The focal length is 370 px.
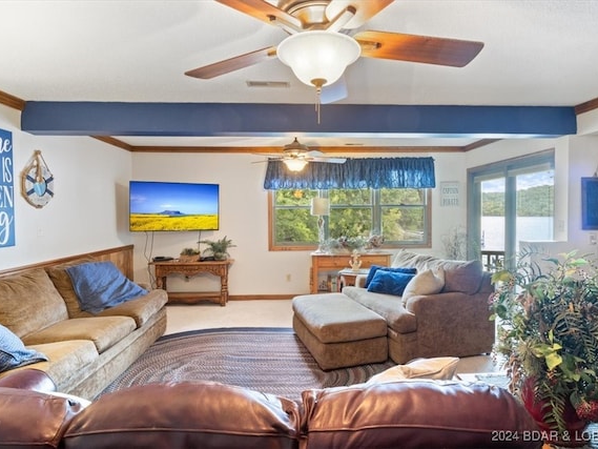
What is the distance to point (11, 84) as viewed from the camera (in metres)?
2.96

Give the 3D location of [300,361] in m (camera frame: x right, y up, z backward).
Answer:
(0.01, -1.26, -3.41)

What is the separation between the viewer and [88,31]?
6.86 ft

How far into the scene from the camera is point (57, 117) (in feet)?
11.3

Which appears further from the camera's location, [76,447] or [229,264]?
[229,264]

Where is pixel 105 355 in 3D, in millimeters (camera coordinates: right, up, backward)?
(-1469, -999, -2835)

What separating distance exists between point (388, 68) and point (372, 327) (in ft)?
6.95

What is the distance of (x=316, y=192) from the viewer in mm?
6097

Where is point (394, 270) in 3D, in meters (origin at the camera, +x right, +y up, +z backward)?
(1.09, -0.53, -4.19)

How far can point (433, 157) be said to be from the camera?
237 inches

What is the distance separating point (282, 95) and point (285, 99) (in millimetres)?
131

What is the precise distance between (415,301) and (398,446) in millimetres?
2657

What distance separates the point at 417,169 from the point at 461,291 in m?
2.96

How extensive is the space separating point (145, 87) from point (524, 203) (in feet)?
14.8

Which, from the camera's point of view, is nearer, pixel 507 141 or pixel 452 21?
pixel 452 21

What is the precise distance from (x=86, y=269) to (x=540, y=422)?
3803 mm

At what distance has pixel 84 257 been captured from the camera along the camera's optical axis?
4.40 metres

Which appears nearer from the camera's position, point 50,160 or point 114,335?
point 114,335

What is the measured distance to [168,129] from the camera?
11.5 feet

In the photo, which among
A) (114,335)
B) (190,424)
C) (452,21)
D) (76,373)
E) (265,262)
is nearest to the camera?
(190,424)

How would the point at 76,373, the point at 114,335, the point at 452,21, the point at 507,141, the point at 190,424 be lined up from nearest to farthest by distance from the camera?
the point at 190,424, the point at 452,21, the point at 76,373, the point at 114,335, the point at 507,141

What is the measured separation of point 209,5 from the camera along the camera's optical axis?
1.83 m

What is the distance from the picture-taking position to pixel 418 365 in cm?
140
